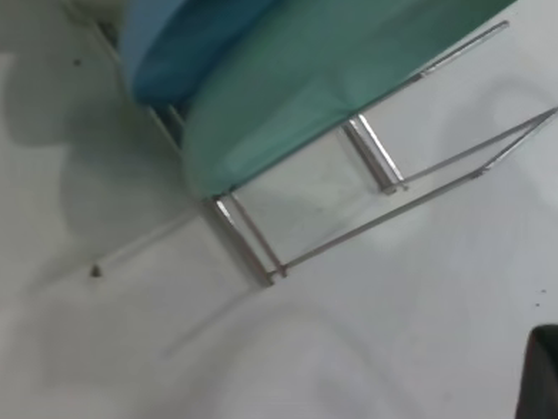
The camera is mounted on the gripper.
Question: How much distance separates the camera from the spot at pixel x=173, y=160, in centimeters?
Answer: 34.2 centimeters

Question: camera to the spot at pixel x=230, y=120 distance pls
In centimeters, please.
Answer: 24.1 centimeters

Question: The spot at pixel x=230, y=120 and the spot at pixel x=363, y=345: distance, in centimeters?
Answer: 16.2 centimeters

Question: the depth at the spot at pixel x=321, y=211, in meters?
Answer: 0.378 meters

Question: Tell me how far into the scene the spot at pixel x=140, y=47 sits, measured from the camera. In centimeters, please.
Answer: 24.5 centimeters

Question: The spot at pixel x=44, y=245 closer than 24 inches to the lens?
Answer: yes

